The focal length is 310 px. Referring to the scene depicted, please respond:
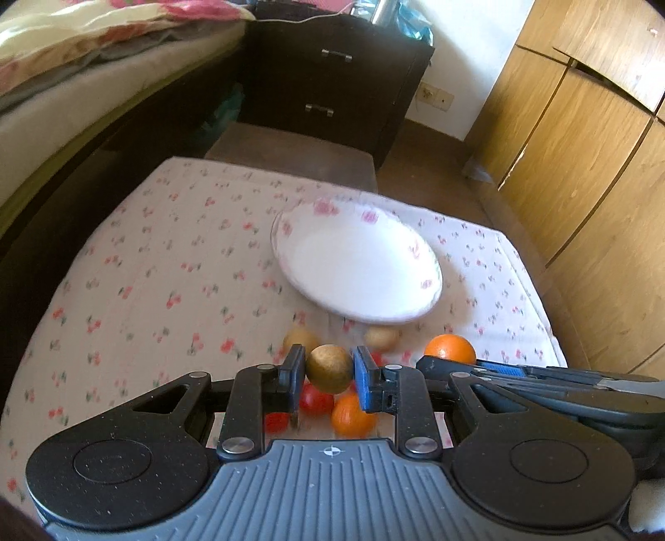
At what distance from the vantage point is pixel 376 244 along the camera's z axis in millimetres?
374

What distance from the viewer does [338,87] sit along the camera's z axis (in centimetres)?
85.2

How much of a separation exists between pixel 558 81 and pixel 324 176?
3.322ft

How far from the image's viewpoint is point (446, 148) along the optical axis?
1.356 m

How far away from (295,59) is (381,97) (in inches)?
11.98

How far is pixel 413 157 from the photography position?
4.180 feet

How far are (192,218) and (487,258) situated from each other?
417 millimetres

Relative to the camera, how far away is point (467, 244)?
1.469 feet

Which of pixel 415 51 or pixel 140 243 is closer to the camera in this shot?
pixel 140 243

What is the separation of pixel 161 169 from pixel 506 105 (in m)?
1.314

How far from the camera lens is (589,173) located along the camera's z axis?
24.78 inches

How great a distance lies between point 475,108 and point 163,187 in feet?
4.721

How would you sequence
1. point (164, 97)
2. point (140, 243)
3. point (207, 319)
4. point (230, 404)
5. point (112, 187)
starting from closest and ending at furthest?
point (230, 404)
point (207, 319)
point (140, 243)
point (112, 187)
point (164, 97)

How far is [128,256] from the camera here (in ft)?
0.854

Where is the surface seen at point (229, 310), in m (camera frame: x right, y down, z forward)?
(-0.090, 0.025, 0.262)

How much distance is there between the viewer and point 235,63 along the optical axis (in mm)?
704

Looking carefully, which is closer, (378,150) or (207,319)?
(207,319)

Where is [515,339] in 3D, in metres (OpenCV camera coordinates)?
(0.230, 0.071, 0.336)

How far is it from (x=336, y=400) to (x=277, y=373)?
0.132 metres

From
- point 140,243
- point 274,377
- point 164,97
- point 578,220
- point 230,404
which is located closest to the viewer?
point 230,404

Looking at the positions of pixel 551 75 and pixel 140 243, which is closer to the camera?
pixel 140 243

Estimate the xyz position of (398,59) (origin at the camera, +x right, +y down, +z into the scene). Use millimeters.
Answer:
(208, -691, 771)

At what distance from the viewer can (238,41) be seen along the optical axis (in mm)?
682
